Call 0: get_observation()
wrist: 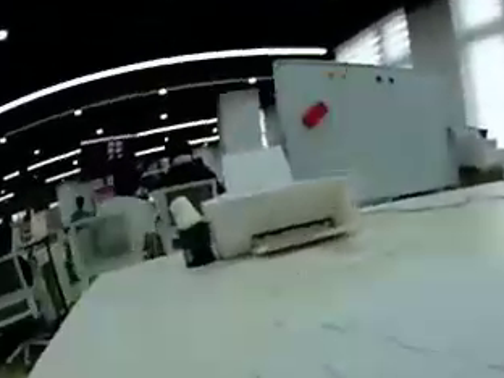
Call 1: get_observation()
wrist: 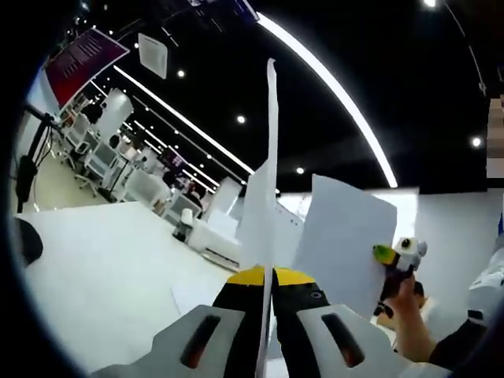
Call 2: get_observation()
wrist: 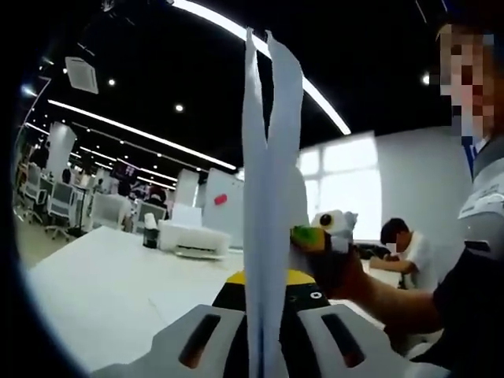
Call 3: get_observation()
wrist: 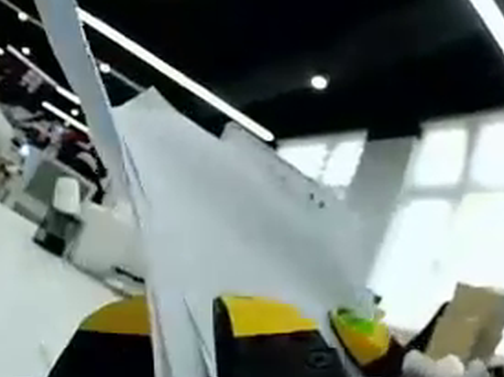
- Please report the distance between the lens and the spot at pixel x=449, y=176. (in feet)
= 9.5
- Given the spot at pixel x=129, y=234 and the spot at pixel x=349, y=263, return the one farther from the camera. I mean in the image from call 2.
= spot at pixel x=129, y=234
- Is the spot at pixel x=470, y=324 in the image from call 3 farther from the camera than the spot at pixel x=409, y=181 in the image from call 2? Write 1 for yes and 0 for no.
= 0
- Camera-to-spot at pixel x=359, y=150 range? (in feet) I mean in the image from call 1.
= 7.8
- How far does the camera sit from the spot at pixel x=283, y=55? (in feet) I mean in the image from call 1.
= 5.2
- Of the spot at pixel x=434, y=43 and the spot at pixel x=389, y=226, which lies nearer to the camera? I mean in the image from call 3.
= spot at pixel x=434, y=43
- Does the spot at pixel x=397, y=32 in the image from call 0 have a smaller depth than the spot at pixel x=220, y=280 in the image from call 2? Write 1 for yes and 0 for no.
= 0
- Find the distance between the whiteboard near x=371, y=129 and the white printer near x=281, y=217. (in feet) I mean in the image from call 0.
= 2.2
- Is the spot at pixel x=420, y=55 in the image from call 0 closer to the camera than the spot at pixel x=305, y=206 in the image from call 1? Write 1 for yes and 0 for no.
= 1
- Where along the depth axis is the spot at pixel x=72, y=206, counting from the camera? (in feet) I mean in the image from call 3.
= 2.6
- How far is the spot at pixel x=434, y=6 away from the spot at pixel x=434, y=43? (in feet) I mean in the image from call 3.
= 1.2
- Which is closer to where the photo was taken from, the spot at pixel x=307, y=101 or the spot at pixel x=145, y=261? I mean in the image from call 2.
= spot at pixel x=145, y=261
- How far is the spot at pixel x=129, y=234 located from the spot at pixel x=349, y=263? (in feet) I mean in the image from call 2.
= 3.6
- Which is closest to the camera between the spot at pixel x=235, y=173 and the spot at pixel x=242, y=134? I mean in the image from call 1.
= spot at pixel x=242, y=134
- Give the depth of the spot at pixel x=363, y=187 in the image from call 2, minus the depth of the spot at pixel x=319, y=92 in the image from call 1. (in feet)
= 1.2
